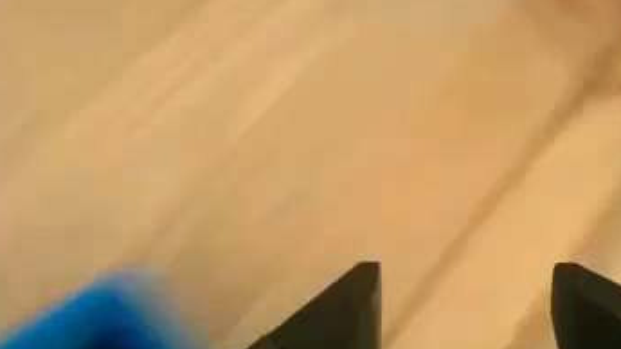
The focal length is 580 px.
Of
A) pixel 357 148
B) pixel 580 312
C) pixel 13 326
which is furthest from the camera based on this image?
pixel 357 148

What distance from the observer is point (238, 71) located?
0.23 meters

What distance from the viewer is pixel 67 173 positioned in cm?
21.9

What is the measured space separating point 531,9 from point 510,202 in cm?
9.2

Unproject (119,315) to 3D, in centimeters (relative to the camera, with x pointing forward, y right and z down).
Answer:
(17.0, -5.1, 3.9)

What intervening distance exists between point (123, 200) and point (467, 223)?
13.3cm

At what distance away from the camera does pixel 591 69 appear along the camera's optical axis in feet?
0.86

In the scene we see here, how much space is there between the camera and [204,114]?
0.751 ft

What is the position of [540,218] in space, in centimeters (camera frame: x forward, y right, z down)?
(24.7, 10.3, 2.0)

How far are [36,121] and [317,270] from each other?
4.37 inches

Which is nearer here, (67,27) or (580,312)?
(580,312)

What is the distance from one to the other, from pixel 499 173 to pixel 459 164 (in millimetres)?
19

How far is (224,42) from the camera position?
234 mm

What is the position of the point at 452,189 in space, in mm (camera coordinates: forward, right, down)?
(242, 60, 6)

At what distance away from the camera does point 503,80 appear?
0.828 feet

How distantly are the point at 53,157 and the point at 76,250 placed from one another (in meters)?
0.03

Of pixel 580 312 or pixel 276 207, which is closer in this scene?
pixel 580 312

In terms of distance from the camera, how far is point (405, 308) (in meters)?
0.23

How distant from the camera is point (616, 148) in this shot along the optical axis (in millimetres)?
259

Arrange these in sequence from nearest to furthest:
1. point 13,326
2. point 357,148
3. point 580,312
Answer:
1. point 580,312
2. point 13,326
3. point 357,148

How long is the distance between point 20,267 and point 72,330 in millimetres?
58

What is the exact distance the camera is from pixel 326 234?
0.23 m

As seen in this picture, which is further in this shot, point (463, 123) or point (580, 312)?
point (463, 123)
